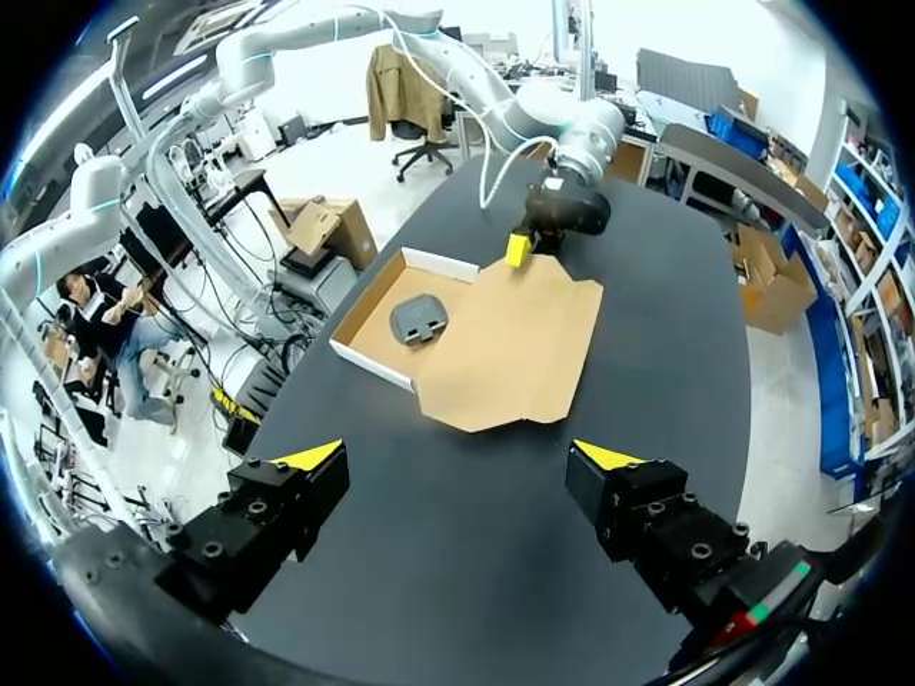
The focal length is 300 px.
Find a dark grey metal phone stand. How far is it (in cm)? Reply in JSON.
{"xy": [418, 319], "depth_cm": 41.8}
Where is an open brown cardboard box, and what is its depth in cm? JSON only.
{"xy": [508, 345], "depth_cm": 34.0}
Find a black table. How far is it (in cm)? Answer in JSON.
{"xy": [672, 316], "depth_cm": 39.6}
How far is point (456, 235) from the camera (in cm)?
52.9
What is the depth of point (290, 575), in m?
0.258
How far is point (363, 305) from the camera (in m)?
0.440
